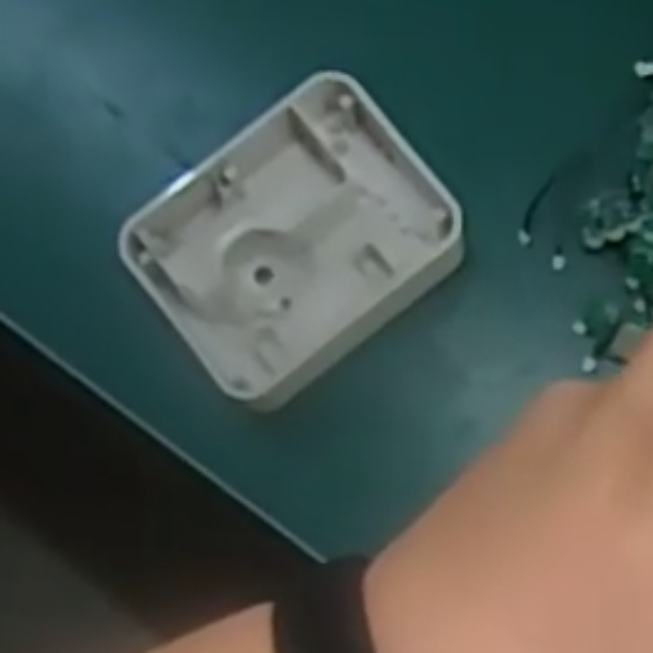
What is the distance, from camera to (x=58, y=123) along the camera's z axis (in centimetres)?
69.8

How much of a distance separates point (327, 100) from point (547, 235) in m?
0.113

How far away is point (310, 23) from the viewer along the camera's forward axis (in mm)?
692

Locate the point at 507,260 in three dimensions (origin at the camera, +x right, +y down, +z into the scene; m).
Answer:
(0.081, -0.029, 0.643)

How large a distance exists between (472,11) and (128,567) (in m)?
0.589

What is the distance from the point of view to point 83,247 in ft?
2.256

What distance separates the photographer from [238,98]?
0.683m

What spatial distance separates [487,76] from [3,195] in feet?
0.778

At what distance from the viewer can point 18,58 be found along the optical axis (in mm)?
702

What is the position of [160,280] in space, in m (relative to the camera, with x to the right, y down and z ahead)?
(-0.071, -0.019, 0.632)

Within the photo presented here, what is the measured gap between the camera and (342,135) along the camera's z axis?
65.9 centimetres

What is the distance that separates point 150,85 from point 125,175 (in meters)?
0.043

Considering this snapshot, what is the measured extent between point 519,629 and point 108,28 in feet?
1.543

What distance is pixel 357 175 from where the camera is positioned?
2.177 feet

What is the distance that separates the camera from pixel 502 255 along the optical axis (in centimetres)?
64.3

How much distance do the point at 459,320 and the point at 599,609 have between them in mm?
369

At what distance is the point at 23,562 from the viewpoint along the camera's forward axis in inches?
53.85

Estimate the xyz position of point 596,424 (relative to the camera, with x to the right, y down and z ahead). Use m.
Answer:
(0.057, 0.021, 0.298)
